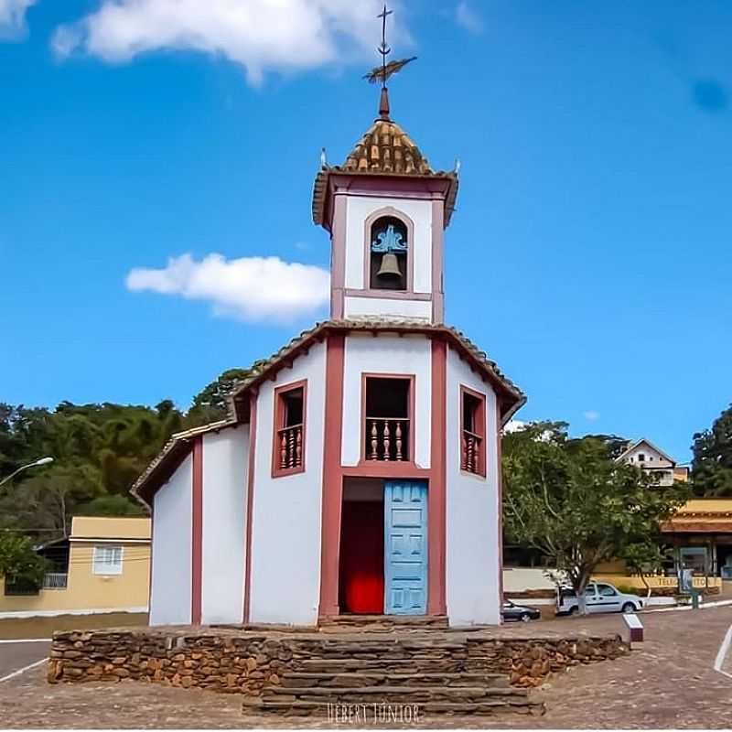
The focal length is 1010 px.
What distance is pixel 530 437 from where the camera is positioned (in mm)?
33906

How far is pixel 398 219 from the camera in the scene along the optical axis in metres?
17.9

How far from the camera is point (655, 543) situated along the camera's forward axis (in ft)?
110

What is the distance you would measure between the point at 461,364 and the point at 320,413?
2649mm

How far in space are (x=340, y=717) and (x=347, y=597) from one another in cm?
639

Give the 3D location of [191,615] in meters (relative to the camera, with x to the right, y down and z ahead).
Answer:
(-3.06, 4.38, 17.78)

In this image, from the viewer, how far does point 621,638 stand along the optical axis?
14.9 metres

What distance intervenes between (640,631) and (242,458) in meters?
7.40

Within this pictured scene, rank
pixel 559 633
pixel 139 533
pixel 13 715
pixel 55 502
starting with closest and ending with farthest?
pixel 13 715, pixel 559 633, pixel 139 533, pixel 55 502

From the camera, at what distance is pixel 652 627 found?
21.2 metres

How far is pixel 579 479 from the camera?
1182 inches

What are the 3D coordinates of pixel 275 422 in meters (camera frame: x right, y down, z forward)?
(-1.53, 0.95, 17.16)

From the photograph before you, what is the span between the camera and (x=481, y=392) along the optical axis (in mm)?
17734

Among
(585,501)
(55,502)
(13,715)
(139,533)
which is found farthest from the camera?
(55,502)

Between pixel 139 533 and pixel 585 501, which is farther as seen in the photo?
pixel 139 533

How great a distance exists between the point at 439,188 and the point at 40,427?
1699 inches

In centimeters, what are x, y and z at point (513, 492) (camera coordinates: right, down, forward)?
(464, 398, 3178)

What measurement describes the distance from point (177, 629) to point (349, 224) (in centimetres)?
737

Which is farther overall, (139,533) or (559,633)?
(139,533)

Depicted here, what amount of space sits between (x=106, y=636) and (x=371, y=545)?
17.8 feet

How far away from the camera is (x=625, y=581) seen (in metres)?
40.5

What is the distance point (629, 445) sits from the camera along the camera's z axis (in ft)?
239

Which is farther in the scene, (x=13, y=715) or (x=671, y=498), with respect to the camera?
(x=671, y=498)
